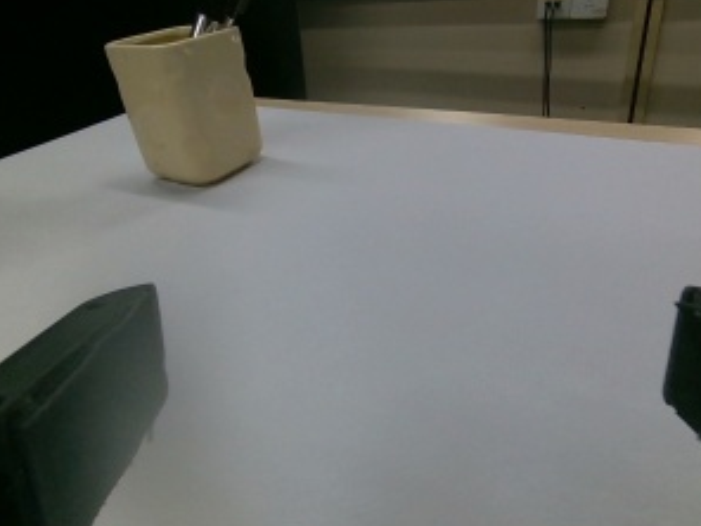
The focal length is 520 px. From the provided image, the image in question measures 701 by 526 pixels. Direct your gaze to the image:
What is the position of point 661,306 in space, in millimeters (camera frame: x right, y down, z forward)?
(141, 20, 228)

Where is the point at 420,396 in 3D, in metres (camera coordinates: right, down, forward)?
(0.028, 0.053, 0.203)

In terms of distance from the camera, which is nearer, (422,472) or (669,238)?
(422,472)

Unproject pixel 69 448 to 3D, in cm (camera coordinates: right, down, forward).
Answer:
(-3.4, 2.2, 6.2)

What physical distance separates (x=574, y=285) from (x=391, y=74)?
4.893 feet

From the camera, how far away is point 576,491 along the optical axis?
161mm

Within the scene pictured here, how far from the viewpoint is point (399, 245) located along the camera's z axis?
303 millimetres

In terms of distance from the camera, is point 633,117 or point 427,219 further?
point 633,117

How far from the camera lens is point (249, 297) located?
0.279 metres

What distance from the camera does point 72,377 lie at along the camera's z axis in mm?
63

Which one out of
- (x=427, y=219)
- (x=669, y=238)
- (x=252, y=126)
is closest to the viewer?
(x=669, y=238)

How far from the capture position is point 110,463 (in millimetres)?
71

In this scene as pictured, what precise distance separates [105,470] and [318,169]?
0.367 meters

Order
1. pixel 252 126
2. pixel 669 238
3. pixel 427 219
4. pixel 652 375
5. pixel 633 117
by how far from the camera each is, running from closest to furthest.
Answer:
pixel 652 375, pixel 669 238, pixel 427 219, pixel 252 126, pixel 633 117

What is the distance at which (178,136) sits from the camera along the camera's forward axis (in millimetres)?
395

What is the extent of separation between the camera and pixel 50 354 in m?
0.065

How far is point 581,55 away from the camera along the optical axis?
4.359 ft

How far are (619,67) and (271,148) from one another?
3.916 ft

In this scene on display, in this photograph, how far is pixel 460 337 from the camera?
0.752 feet

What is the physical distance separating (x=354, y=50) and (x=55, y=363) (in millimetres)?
1713

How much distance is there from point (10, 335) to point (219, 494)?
17.1 cm

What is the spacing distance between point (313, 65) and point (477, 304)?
1.645 metres

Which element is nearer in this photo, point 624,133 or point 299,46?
point 624,133
